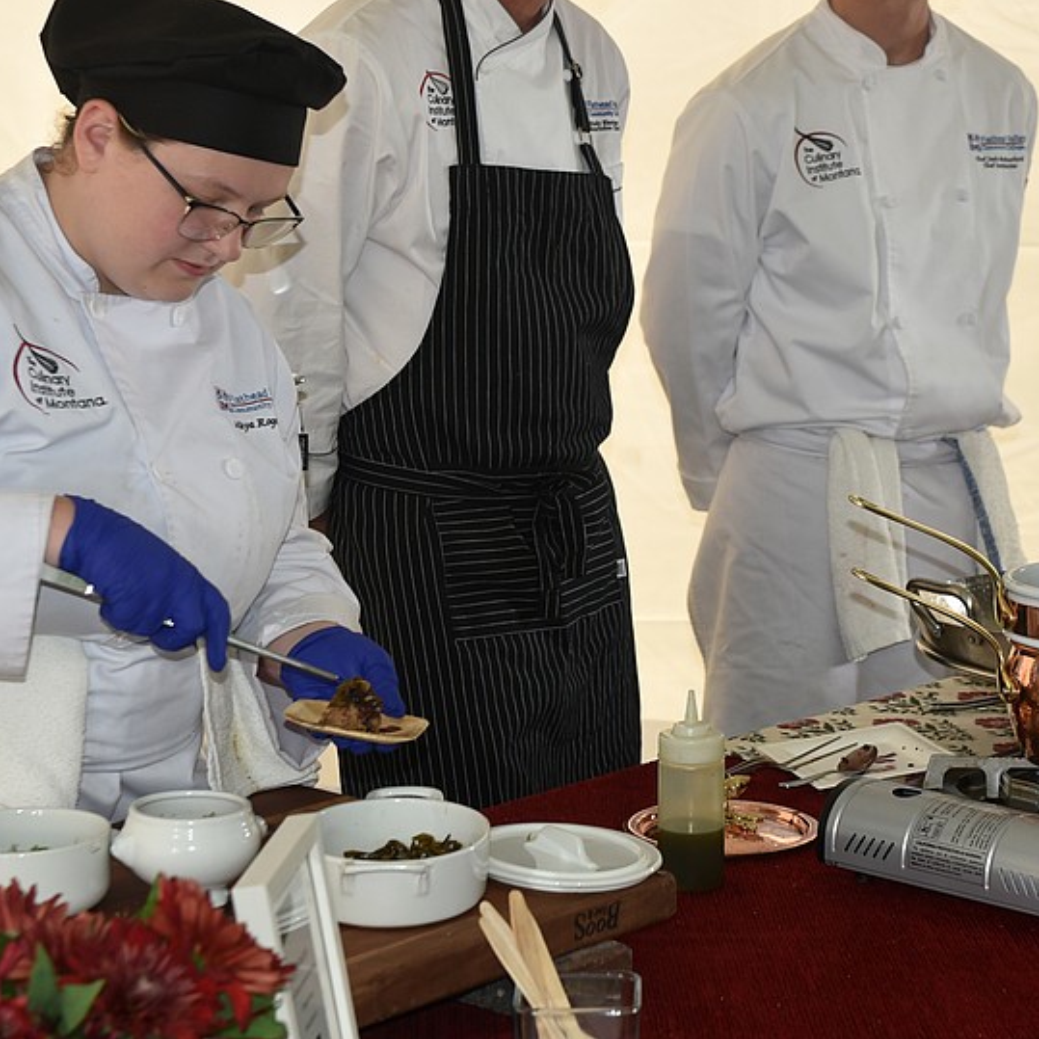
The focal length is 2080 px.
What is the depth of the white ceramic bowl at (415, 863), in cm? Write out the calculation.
Opposite edges: (323, 853), (489, 853)
True size across the line of sight ≈ 13.3 cm
Size in the image = 489 - 323 = 166 px
Distance = focal length × true size / size in the image = 2080 × 13.3 / 166 = 166.7 cm
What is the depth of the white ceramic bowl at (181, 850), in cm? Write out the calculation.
Opposite edges: (125, 816), (255, 858)
True size across the line of sight ≈ 10.5 cm
Size in the image = √((255 - 125)² + (858 - 816)²) = 137 px
Distance = focal length × true size / size in the image = 2080 × 10.5 / 137 = 159.4 cm
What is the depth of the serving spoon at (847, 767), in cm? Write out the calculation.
Opposite edges: (791, 785), (895, 754)
True size across the line of sight ≈ 12.3 cm
Size in the image = √((895 - 791)² + (785 - 754)²) = 109 px
Distance = focal length × true size / size in the image = 2080 × 12.3 / 109 = 234.7 cm
